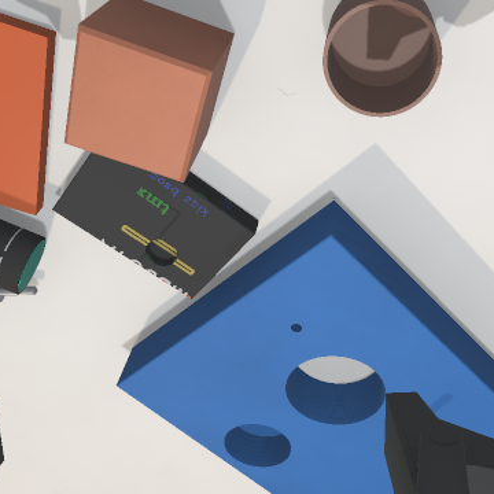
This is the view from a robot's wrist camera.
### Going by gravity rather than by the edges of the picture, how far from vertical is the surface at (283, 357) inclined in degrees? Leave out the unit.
90

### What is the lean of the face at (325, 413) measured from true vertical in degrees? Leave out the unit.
0

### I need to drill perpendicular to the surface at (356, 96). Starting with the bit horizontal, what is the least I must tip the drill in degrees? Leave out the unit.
1

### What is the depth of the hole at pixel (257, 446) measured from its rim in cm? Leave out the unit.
1.8

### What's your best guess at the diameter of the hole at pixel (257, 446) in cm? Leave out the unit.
3.2

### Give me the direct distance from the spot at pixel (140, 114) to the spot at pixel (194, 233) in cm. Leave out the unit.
6.9

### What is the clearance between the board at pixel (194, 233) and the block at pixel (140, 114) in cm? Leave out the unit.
0.7

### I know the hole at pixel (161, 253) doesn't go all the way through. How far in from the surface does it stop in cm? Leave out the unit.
0.5

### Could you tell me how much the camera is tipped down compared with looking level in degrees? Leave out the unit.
53

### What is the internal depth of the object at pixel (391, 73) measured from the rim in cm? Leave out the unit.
2.2

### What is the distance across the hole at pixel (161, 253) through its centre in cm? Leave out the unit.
1.3

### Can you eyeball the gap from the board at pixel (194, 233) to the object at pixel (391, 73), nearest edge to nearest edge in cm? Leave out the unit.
6.8

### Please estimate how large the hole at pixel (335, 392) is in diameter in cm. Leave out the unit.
4.3

